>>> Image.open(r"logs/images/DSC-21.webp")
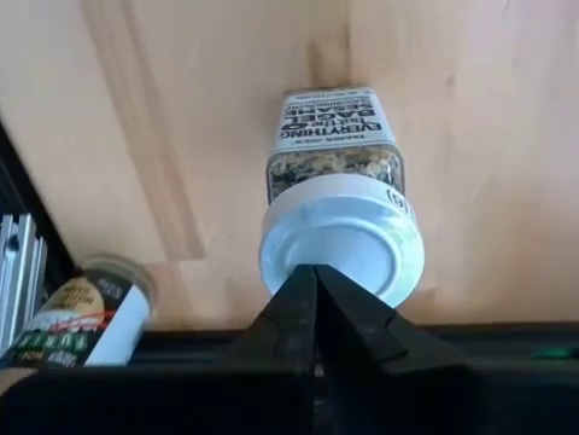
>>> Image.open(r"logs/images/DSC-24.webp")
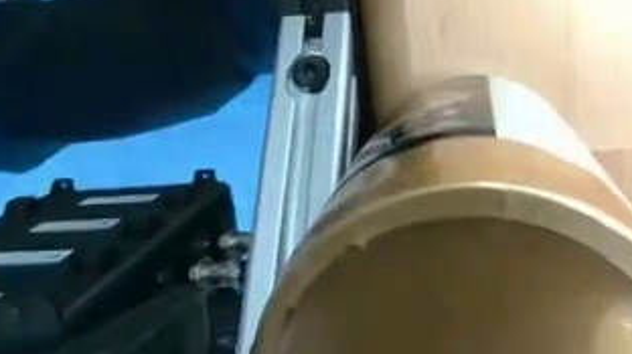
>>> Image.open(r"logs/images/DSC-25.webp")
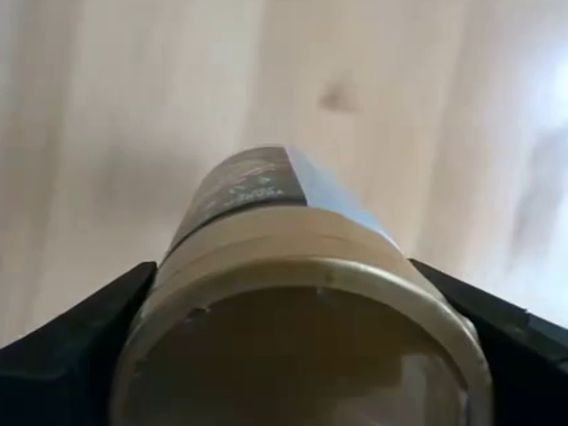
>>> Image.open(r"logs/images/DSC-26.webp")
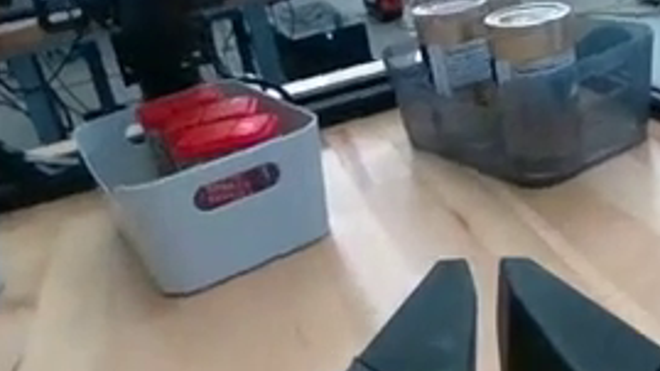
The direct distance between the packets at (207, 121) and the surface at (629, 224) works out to 0.299 m.
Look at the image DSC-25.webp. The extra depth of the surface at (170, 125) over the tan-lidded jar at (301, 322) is 0.152 m.
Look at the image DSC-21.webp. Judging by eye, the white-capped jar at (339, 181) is 0.103 m from the camera.
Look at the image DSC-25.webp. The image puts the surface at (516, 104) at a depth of 0.334 m.
